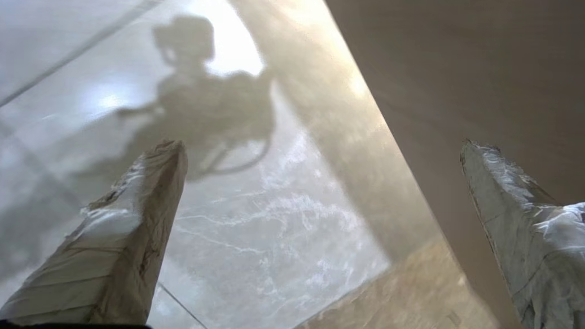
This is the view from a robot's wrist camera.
Of the two, the surface at <58, 65> and the surface at <396, 160>, which is closest to the camera? The surface at <58, 65>.
Guess how far the surface at <437, 274> is from the lens. I need it in meters. ~0.600 m.
How far off is the surface at <292, 170> from whoever took this picture (meters)? ~0.573 m.
In the actual world, the surface at <55, 139> is how far from the surface at <142, 122> (meters)? ~0.116 m.
how far the surface at <264, 127> from the surface at <58, 65>
I need it in meters. ~0.276 m.
Quick one: depth of the surface at <55, 139> (meters)? ~0.492 m.
Any idea how far the surface at <437, 274> is from the surface at <396, 160> (meters)? ~0.204 m.
Estimate the distance between the camera and the surface at <142, 122>. I need it in meters. ~0.506 m.
